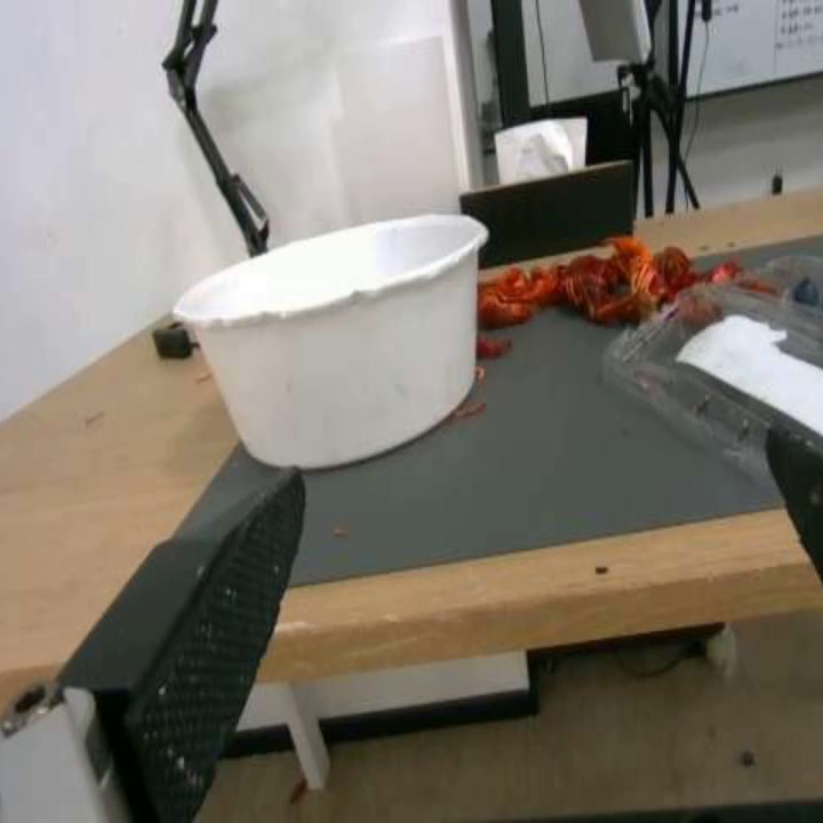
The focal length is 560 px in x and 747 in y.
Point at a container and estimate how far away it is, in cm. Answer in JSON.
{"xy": [335, 338], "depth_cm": 33.3}
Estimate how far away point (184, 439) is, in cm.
45.5
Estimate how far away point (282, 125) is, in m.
0.817
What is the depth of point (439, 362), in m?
0.379
